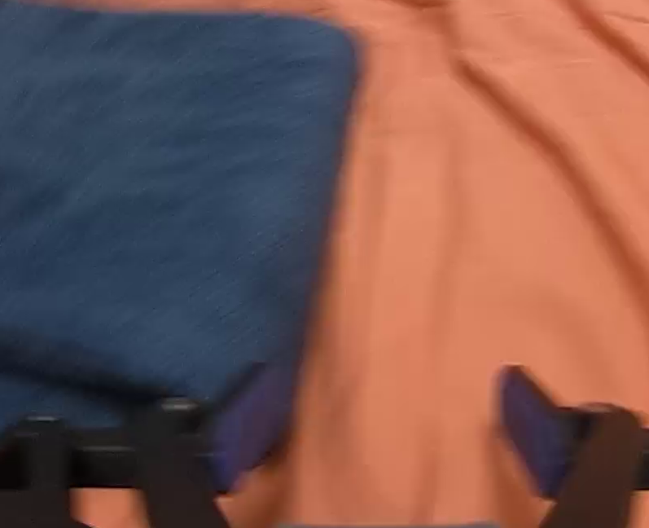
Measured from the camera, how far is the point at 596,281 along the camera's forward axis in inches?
7.95

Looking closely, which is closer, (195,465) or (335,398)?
(195,465)

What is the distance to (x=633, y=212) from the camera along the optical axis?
211 mm

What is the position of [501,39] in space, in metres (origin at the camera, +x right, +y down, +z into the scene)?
(0.090, -0.116, 0.289)

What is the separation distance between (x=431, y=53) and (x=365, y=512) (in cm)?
22.7

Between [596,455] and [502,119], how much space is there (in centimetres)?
21.1

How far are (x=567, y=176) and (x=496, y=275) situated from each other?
0.186 ft

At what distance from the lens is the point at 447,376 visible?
0.198m

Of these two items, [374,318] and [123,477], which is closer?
[123,477]

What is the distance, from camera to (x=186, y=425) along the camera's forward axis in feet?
0.306

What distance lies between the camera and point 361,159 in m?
0.266

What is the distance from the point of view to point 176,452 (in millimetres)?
83

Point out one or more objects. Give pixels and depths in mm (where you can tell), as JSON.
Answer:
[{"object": "jeans", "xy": [111, 188]}, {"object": "orange bedspread", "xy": [641, 90], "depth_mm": 249}]

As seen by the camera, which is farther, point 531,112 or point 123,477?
point 531,112

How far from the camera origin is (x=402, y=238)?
23.6 centimetres

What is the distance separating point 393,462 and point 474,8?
0.246 metres

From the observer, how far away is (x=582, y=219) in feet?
0.718

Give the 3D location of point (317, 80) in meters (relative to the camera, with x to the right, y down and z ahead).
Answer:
(-0.004, -0.078, 0.252)
